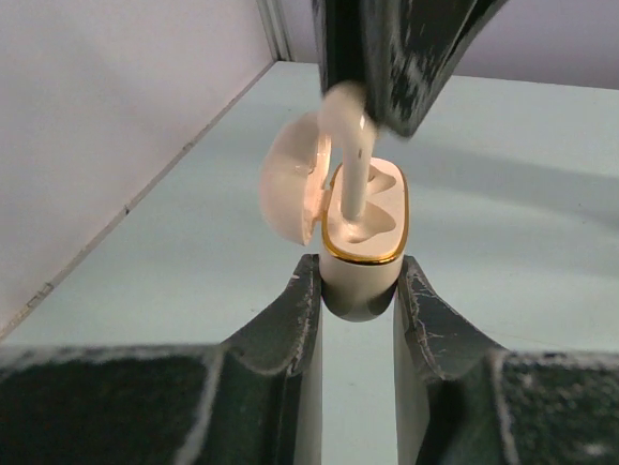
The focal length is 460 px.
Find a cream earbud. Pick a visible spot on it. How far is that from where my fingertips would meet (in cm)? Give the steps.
Where the fingertips would meet: pixel (366, 267), depth ≈ 14.9 cm
Cream earbud: pixel (360, 210), depth ≈ 11.4 cm
Forward = object depth - fingertip depth = 11.4 - 14.9 = -3.5 cm
Right of the fingertips ≈ -0.1 cm
Down from the fingertips ≈ -1.8 cm
Distance = √(forward² + right² + down²) = √((-3.5)² + (-0.1)² + (-1.8)²) = 3.9 cm
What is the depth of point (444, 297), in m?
0.443
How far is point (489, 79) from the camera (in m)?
0.709
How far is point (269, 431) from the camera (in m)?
0.039
